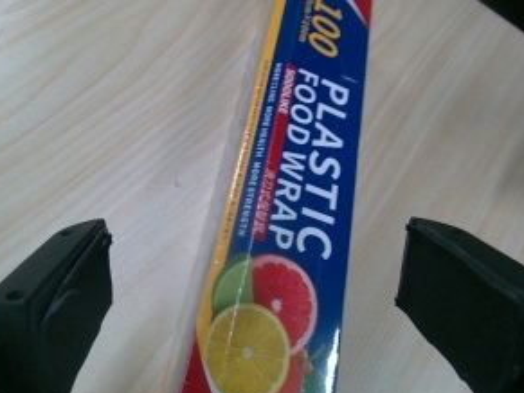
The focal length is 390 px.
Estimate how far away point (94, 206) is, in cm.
18.6
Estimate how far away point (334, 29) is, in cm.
18.3
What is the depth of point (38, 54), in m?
0.210
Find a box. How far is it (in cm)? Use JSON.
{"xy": [262, 365], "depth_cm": 12.3}
